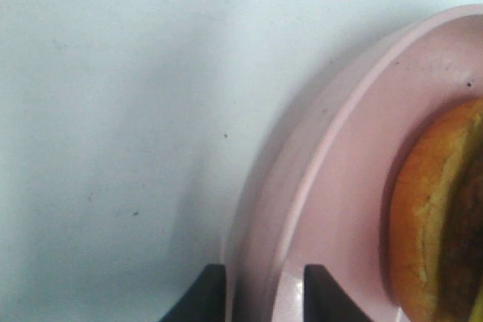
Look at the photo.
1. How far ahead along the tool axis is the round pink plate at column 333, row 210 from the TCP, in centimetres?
4.2 cm.
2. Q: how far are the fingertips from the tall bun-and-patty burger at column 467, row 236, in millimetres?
78 mm.
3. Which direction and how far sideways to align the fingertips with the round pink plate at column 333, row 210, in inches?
Right: 1.0 in.
